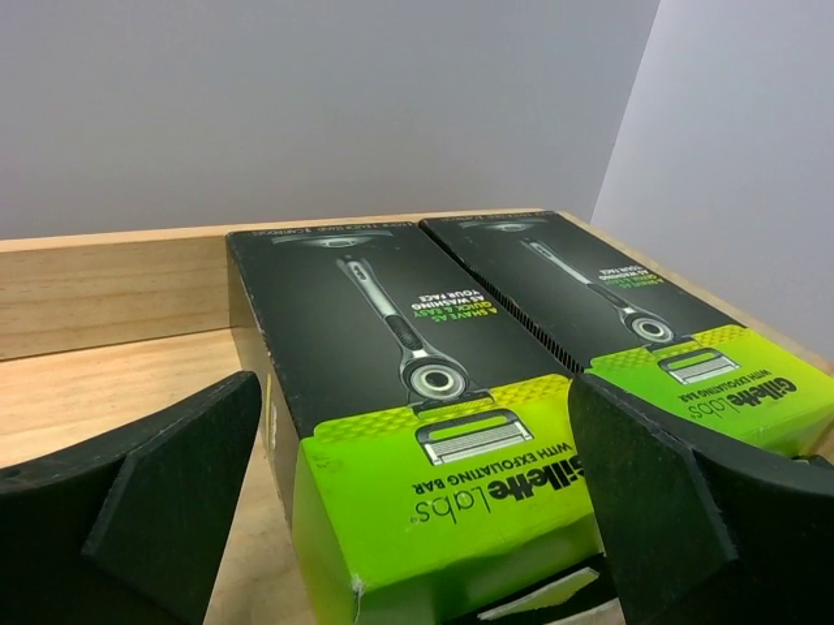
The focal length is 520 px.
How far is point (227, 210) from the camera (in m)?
0.300
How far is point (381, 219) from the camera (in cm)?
28.5
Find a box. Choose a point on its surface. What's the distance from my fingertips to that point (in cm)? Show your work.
Where the fingertips would meet: pixel (404, 375), depth ≈ 14.9 cm
Box: pixel (613, 319), depth ≈ 21.5 cm
Forward = object depth - fingertip depth = 21.5 - 14.9 = 6.6 cm
Right of the fingertips ≈ 8.6 cm
Down from the fingertips ≈ -1.5 cm
Straight-line distance = sqrt(forward^2 + right^2 + down^2) = sqrt(6.6^2 + 8.6^2 + (-1.5)^2) = 10.9 cm
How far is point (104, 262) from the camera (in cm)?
22.4
